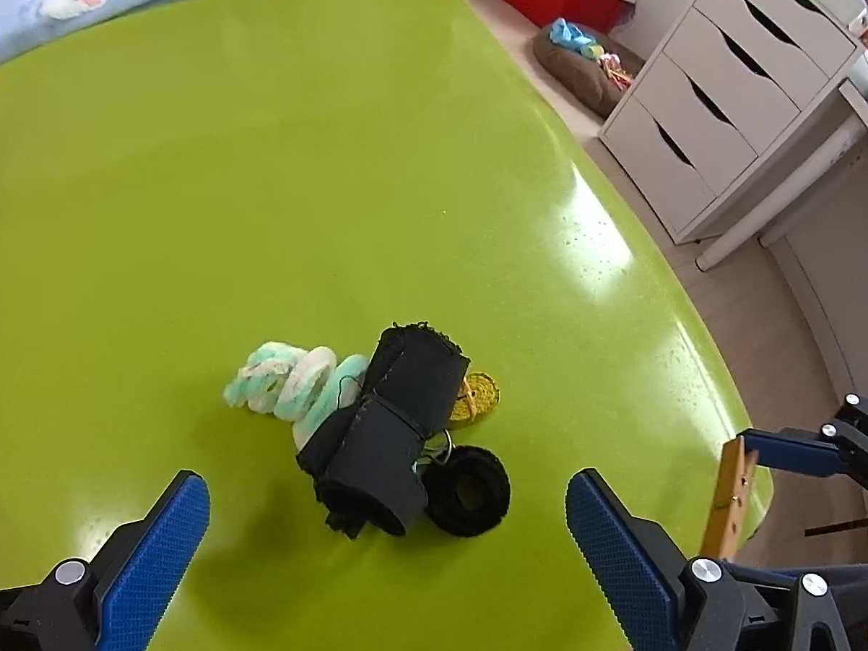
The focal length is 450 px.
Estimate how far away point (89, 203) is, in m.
0.20
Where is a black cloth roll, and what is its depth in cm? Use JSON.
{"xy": [391, 430], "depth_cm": 13.5}
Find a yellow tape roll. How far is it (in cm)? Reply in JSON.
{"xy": [476, 399], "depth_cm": 18.2}
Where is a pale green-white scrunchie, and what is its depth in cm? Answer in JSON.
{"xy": [289, 384], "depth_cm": 15.0}
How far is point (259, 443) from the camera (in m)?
0.17
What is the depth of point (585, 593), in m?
0.17
